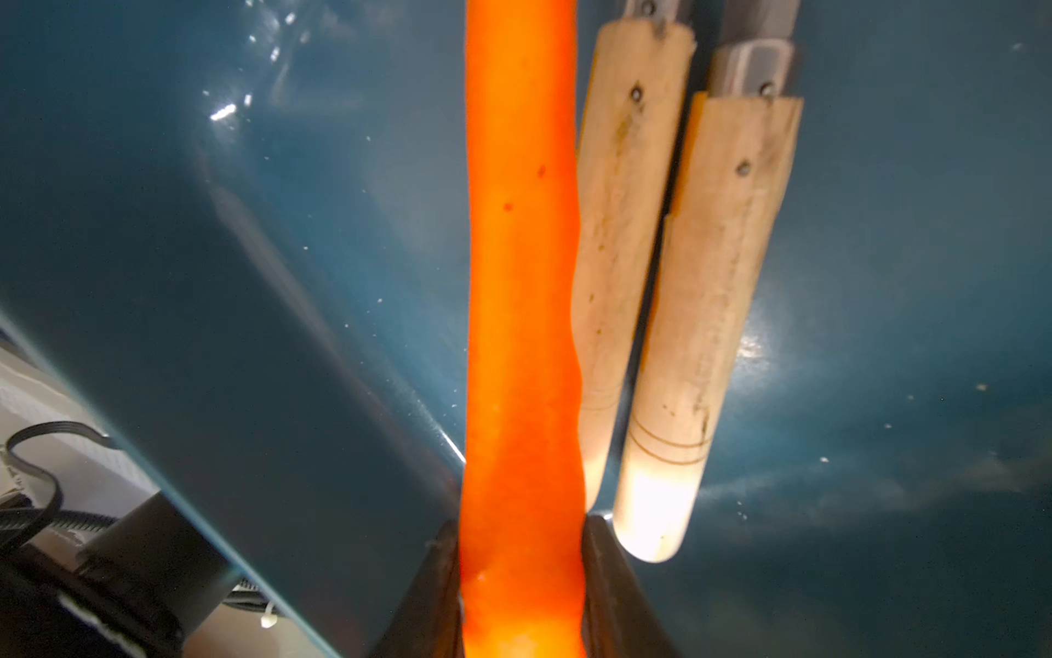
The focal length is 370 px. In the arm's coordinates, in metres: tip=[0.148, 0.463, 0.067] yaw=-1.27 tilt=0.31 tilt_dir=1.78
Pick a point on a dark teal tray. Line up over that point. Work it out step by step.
Dark teal tray: pixel (228, 228)
Where the gripper would land: (567, 417)
Error right in the picture: about -0.125 m
Error up in the picture: about 0.059 m
Picture right, in the arm's axes = (cos(yaw), sin(yaw)) = (cos(-1.27), sin(-1.27)) = (0.296, -0.955)
Picture up, in the arm's axes = (-sin(yaw), cos(yaw)) = (0.955, 0.296)
Move = error right * picture right + error up * picture up = -0.125 * (0.296, -0.955) + 0.059 * (0.955, 0.296) = (0.019, 0.137) m
Goal = tip + move = (0.148, 0.463) + (0.019, 0.137) = (0.167, 0.600) m
Length of the move = sqrt(0.019^2 + 0.137^2) = 0.138 m
Lined up to begin with (within 0.02 m)? 0.138 >= 0.02, so no
